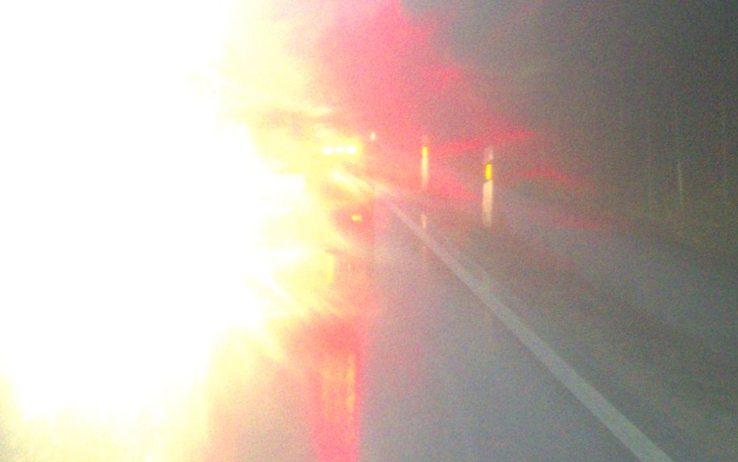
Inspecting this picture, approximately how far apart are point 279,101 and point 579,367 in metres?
7.90

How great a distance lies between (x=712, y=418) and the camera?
14.9 m

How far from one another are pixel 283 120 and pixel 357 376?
2253 millimetres

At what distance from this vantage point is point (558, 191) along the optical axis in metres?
36.8

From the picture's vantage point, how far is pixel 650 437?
13384 millimetres

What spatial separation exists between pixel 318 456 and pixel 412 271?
5.73 ft

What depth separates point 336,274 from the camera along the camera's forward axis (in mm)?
23922

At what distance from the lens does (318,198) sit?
23824 millimetres

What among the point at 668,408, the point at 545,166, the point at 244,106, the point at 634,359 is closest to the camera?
the point at 668,408

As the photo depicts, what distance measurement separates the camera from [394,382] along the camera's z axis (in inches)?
941

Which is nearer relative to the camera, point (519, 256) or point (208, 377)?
point (208, 377)

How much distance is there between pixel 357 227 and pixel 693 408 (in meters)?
8.75

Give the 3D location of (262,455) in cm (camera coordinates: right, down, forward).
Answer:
(-90, 188, 2381)

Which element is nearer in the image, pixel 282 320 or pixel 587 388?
pixel 587 388

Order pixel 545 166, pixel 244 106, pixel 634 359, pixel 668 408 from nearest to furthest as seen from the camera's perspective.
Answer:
pixel 668 408 → pixel 634 359 → pixel 244 106 → pixel 545 166

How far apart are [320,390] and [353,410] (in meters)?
0.36

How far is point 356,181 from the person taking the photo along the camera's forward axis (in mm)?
23841

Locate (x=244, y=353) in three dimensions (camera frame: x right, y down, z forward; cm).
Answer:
(-105, 103, 2380)

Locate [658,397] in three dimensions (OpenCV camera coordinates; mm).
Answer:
(1569, 895, 15330)

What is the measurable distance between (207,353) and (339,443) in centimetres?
134

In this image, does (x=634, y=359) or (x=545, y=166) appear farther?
(x=545, y=166)

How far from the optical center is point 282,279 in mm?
23977

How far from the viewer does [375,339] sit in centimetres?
2388
